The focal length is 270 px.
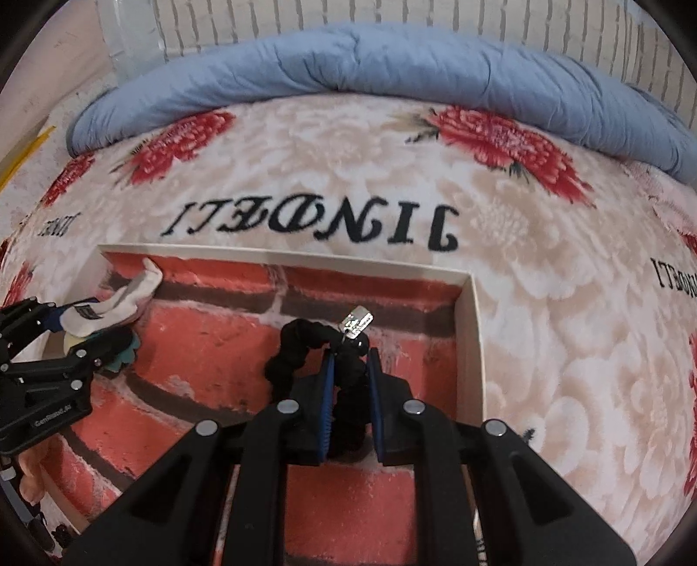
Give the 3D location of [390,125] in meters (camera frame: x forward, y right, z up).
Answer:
(0.325, 0.057, 0.225)

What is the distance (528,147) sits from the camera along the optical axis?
304mm

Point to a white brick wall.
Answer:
(348, 13)

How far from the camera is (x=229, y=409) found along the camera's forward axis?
0.133 metres

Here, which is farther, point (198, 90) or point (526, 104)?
point (198, 90)

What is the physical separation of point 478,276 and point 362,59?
1.426 ft

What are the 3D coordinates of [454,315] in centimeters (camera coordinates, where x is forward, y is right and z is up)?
(16.3, 6.8, -1.9)

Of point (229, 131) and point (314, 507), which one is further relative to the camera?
point (229, 131)

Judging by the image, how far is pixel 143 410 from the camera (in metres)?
0.126

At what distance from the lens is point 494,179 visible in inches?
9.42

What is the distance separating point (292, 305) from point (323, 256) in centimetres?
3.9

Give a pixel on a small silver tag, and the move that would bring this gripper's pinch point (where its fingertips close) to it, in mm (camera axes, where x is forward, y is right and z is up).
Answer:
(357, 325), offset (-4, 3, 18)

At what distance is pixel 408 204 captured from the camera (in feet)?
0.733

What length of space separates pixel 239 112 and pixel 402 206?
0.418 metres

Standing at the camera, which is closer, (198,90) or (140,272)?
(140,272)

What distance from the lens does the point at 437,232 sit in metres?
0.206

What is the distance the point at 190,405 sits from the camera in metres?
0.133

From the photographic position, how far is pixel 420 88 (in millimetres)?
369

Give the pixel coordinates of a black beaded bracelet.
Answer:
(296,353)

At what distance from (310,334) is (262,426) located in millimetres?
64
